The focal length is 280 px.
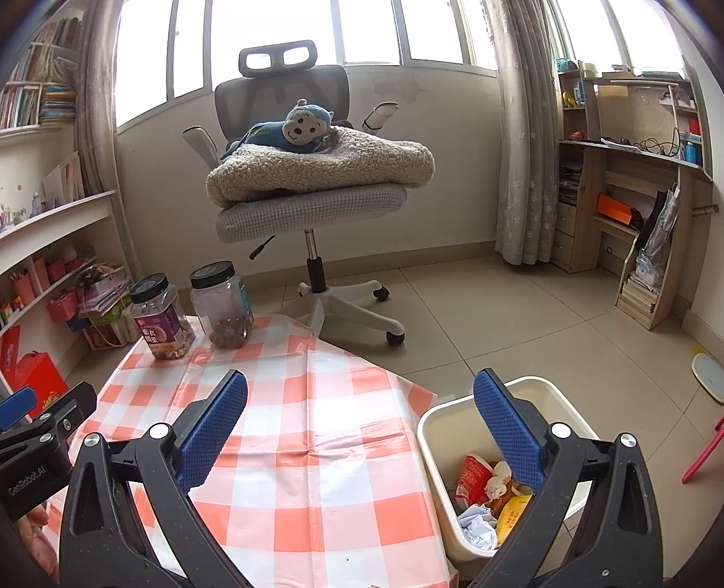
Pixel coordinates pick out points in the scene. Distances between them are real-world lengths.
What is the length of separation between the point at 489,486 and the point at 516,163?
1267mm

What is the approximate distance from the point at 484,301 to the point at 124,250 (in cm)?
176.1

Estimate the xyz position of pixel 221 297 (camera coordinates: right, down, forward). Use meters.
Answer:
(-0.258, 0.004, 0.470)

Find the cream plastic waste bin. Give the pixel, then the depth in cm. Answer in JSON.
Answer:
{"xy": [457, 421], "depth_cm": 35.2}

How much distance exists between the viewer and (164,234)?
116.0 cm

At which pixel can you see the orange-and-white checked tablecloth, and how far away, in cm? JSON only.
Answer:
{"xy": [290, 452], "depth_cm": 30.1}

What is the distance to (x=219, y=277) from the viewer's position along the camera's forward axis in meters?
0.463

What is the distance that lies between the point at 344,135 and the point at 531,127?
970 mm

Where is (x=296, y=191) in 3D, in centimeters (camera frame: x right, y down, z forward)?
(-14.5, -22.9, 57.2)

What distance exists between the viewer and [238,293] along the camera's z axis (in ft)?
1.662

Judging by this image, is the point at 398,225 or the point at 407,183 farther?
the point at 398,225

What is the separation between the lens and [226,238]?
53.6 cm

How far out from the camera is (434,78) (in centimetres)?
105.4

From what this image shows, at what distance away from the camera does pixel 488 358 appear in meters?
0.784

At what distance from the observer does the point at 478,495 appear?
0.352 metres

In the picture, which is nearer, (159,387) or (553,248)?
(159,387)

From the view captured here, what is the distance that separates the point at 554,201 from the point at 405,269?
0.891 meters

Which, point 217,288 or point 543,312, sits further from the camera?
point 543,312

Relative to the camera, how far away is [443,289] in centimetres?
120.0
